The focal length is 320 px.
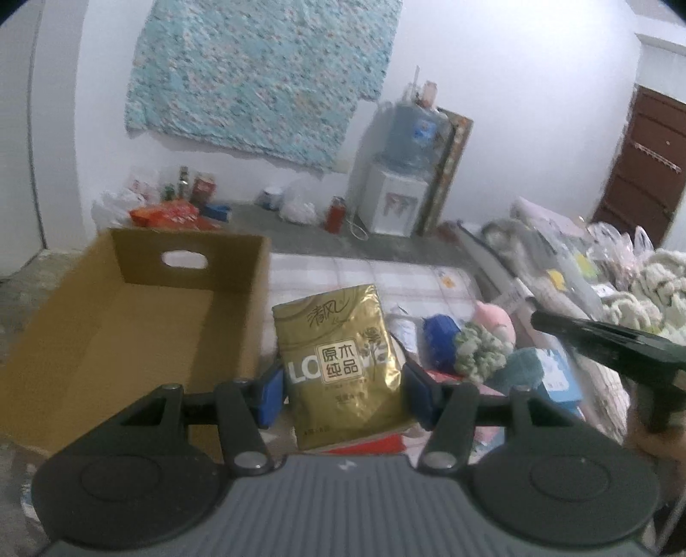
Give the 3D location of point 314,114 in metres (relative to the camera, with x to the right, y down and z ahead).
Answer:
(-0.172, -0.977, 1.545)

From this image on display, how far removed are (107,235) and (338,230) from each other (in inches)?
53.91

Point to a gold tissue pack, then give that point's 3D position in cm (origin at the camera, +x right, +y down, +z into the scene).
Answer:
(338, 364), at (-0.3, 2.8, 12.7)

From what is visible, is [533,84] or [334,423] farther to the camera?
[533,84]

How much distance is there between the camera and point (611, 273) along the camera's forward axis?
2.016 feet

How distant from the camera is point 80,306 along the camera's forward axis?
364 millimetres

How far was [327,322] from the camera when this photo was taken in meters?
0.136

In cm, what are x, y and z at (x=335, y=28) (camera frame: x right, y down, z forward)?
(-5.4, -139.4, 125.1)

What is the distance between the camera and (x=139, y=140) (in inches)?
53.88

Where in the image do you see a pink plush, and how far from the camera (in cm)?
(492, 319), 48.5 cm

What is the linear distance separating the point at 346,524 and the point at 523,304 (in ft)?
2.035

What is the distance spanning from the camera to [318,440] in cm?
11.8

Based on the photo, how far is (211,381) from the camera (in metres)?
0.390

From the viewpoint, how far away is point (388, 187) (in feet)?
5.433

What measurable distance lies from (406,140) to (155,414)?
1724 millimetres

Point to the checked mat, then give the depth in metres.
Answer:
(386, 274), 0.662 metres

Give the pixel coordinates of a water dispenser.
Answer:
(398, 193)

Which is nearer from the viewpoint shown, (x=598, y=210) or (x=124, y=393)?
(x=124, y=393)

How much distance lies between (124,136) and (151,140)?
174 mm

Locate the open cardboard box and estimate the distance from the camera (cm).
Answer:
(128, 317), 44.2 cm

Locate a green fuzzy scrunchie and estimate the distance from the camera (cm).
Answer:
(479, 353), 43.0 cm

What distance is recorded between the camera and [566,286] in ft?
1.731

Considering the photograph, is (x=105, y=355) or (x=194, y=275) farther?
(x=194, y=275)
